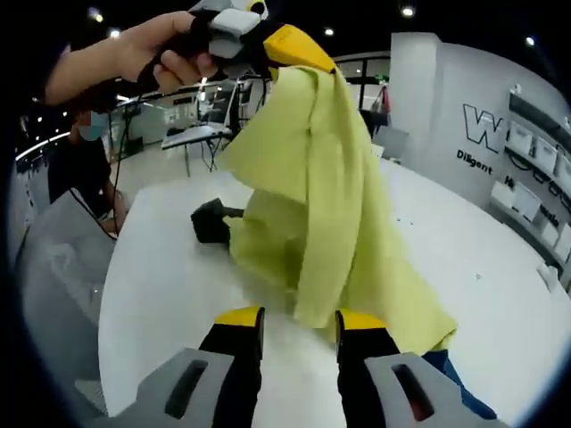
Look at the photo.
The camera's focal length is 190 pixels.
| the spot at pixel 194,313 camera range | 18.2 cm |
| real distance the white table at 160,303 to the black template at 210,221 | 14.6 cm |
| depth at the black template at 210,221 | 27.3 cm |
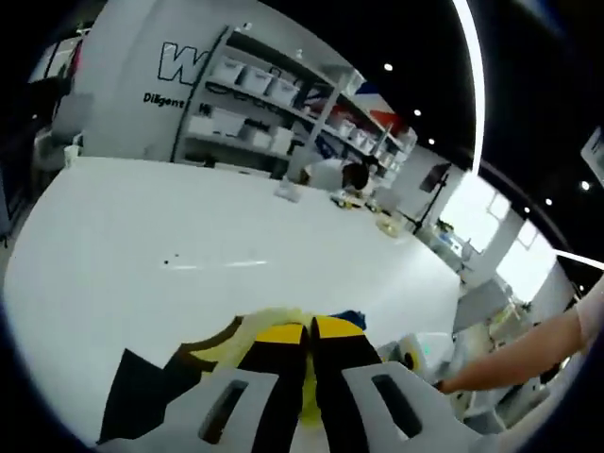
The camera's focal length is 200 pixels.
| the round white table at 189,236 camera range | 43.9 cm |
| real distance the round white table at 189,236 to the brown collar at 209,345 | 28.5 cm |
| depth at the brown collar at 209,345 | 25.2 cm |
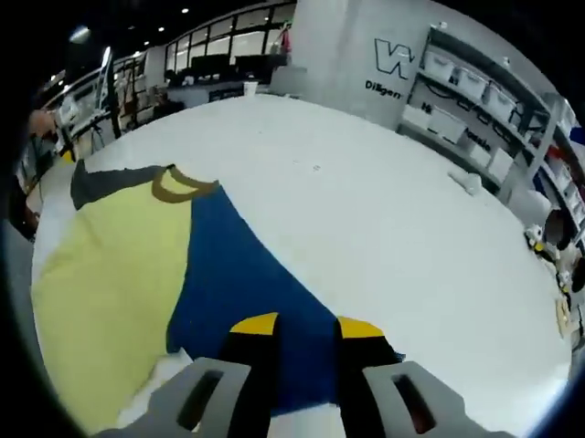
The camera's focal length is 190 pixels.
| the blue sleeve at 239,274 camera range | 17.2 cm |
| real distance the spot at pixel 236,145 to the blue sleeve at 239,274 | 29.7 cm |
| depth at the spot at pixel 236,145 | 36.0 cm |
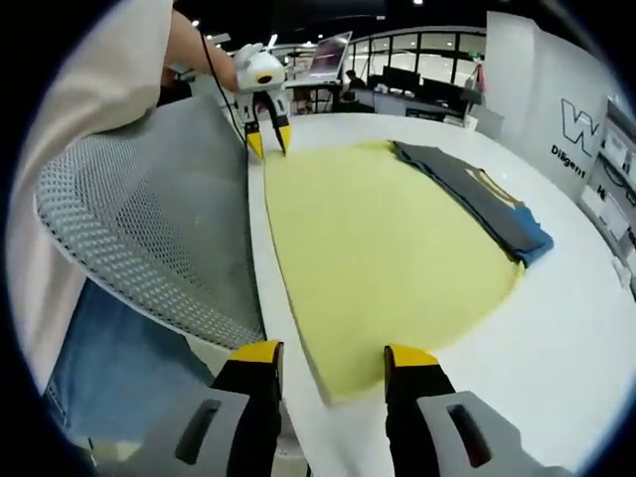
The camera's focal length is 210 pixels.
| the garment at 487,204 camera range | 25.7 cm |
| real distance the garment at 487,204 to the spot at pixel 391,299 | 25.0 cm |
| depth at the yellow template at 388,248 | 19.1 cm |
